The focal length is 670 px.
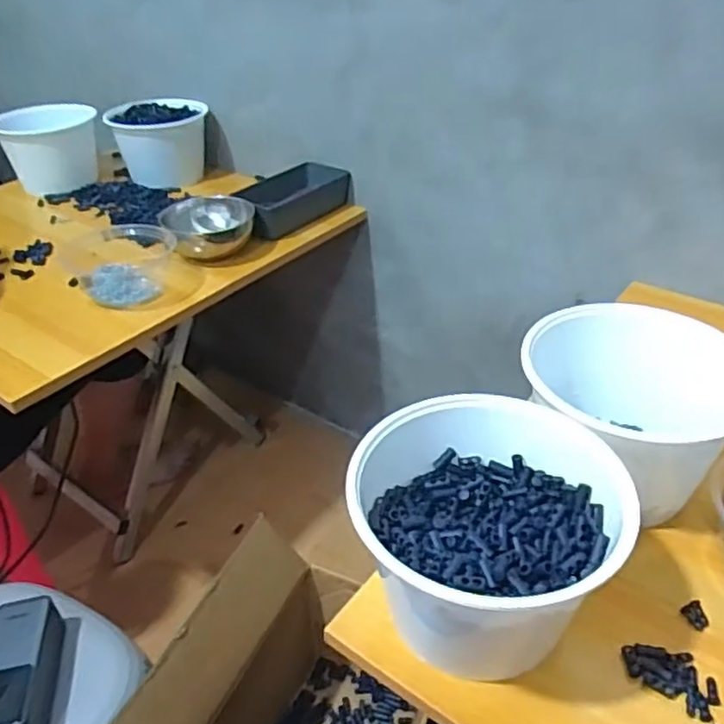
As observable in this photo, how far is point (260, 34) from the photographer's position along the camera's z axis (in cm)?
101.8

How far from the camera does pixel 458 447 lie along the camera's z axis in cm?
48.4

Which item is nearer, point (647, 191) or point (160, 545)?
point (647, 191)

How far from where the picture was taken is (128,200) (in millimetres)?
1083

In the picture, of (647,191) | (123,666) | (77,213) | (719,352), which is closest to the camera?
(719,352)

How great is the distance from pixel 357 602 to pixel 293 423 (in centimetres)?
98.2

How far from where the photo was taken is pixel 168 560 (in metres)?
1.11

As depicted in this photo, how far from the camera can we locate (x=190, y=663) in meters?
0.67

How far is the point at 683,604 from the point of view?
0.46 meters

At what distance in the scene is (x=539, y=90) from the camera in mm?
799

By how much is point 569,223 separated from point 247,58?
1.909 feet

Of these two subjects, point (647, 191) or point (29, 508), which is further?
point (29, 508)

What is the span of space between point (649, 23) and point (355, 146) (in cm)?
43.7

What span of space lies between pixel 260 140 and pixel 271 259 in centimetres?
30.8

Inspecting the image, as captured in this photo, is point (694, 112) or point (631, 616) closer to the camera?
point (631, 616)

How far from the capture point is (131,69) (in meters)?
1.25

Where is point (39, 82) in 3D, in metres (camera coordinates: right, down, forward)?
(-0.660, -0.572, 1.358)

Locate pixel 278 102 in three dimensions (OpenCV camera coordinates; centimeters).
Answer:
(-13.4, -41.7, 107.1)

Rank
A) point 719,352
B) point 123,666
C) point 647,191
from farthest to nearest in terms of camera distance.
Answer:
1. point 647,191
2. point 123,666
3. point 719,352

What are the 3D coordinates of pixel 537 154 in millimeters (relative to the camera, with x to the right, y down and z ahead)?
(221, -261, 838)

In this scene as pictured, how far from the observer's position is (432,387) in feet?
3.89

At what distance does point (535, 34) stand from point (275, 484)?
0.88m

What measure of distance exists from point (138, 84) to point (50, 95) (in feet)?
0.78
